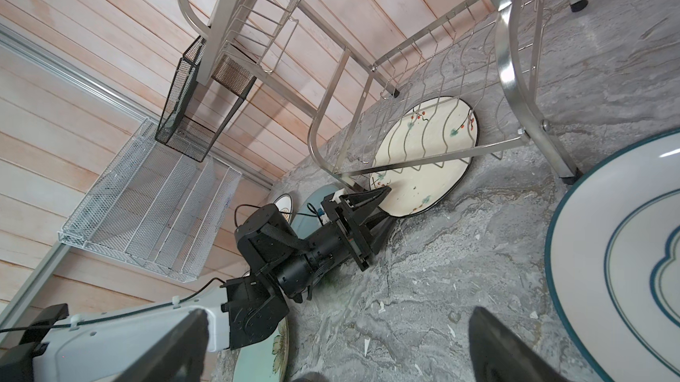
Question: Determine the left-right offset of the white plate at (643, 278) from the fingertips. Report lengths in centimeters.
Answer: 22 centimetres to the right.

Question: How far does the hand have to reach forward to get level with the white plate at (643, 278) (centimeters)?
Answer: About 7 centimetres.

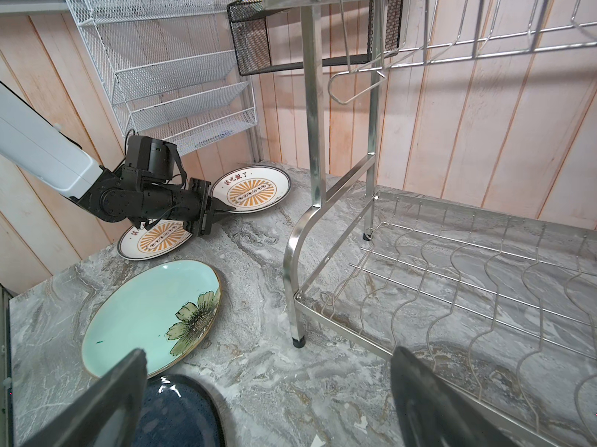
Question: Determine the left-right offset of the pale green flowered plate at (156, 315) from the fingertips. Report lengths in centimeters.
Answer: 16 centimetres to the left.

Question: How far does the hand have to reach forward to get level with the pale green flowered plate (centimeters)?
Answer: About 22 centimetres.

